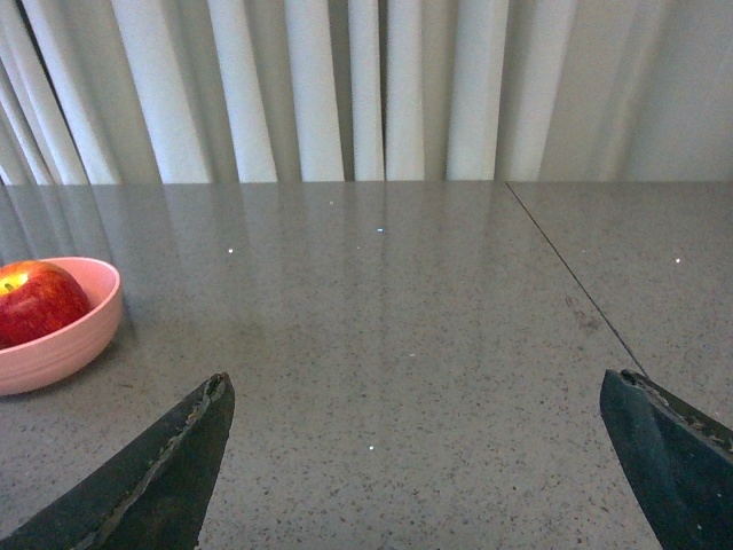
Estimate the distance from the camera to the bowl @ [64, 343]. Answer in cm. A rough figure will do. 29cm
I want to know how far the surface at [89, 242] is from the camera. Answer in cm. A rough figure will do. 54cm
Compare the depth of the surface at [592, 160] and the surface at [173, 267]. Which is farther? the surface at [592, 160]
